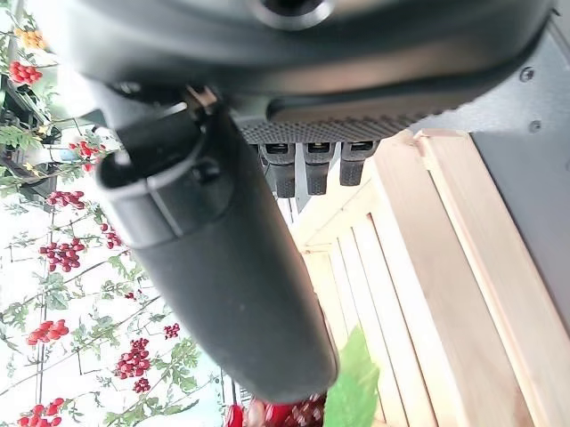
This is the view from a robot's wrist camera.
(1) In terms of distance to the camera, which is greater: the point at column 305, row 376 or the point at column 495, row 191? Answer in a sentence.
Solution: That would be the point at column 495, row 191.
(2) In this image, is the point at column 499, row 29 over 0.7 inches away from the camera?
Solution: yep
(3) I'm wondering how far the point at column 499, row 29 is from the point at column 495, row 191. [inches] Tell me briefly.
Solution: Roughly 10.7 inches.
